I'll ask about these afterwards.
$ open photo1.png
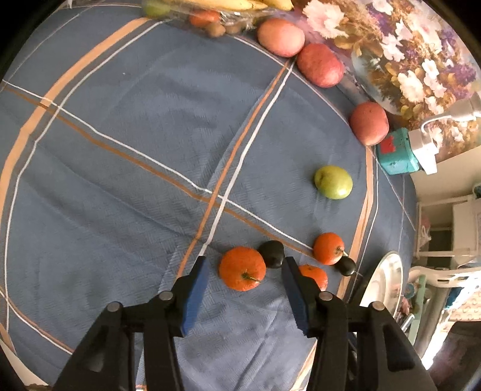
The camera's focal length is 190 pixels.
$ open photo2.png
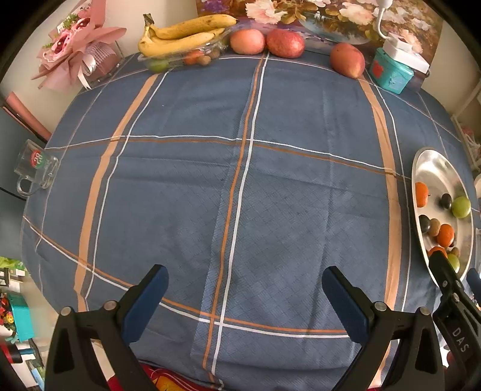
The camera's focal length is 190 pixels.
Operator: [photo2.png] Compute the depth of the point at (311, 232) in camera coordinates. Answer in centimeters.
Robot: Approximately 18.7 cm.
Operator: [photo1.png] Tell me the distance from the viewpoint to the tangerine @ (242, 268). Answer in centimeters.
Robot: Somewhere near 13.4 cm.
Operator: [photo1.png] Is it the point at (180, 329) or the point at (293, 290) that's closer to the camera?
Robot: The point at (180, 329).
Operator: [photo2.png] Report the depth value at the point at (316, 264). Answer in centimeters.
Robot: 17.7 cm.
